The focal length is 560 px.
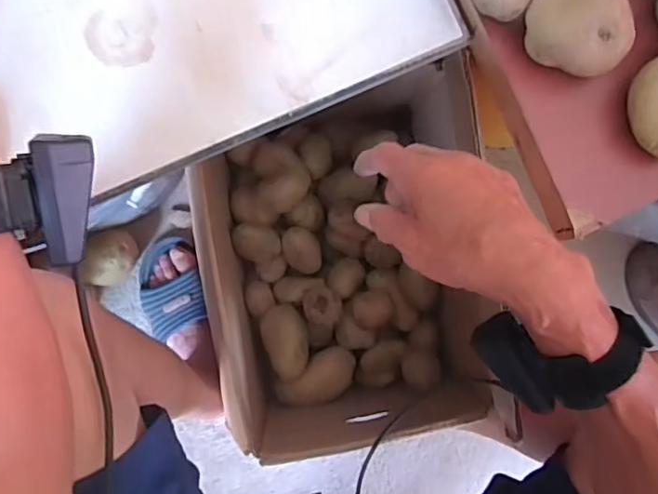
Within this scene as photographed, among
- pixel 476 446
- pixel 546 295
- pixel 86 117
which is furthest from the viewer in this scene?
pixel 476 446

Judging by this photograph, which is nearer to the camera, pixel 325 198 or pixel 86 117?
pixel 86 117

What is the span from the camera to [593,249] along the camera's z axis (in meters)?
0.883

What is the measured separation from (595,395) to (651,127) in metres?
0.229

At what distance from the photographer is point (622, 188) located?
448 millimetres

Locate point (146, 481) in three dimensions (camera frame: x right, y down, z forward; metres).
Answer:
(-0.128, 0.165, 0.402)

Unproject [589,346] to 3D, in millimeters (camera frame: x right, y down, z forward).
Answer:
(145, 55, 301)

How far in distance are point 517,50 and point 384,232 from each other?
194mm

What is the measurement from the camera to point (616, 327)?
311 mm

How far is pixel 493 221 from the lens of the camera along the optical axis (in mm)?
322

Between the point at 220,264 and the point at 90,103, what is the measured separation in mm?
222

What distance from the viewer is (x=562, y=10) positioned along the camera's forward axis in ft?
1.306

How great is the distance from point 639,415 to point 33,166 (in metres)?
0.358

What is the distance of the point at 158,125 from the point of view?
437mm

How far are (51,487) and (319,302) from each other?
438mm

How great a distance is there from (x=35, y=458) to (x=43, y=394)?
0.032 metres

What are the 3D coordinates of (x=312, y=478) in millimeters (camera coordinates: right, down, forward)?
(-23, 348, 839)

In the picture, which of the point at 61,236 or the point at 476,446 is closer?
the point at 61,236

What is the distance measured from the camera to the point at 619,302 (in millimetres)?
880

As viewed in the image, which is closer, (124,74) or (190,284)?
(124,74)

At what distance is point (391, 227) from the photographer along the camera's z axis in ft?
1.210

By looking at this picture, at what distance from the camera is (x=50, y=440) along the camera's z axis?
0.304 meters

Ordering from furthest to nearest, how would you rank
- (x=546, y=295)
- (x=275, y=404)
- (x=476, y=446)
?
(x=476, y=446) > (x=275, y=404) > (x=546, y=295)
